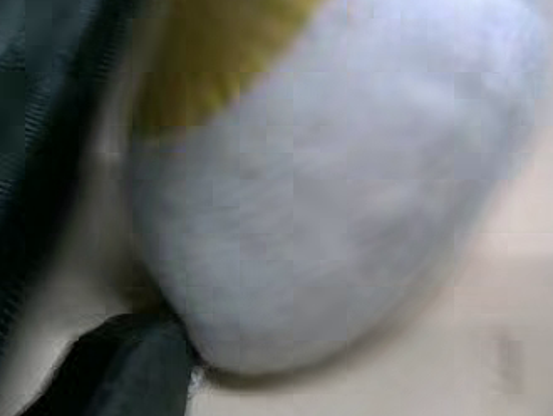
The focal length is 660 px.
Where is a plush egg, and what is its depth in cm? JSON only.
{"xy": [347, 143], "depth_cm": 7.2}
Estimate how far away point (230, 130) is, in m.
0.072
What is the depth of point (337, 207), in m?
0.074
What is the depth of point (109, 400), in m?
0.067
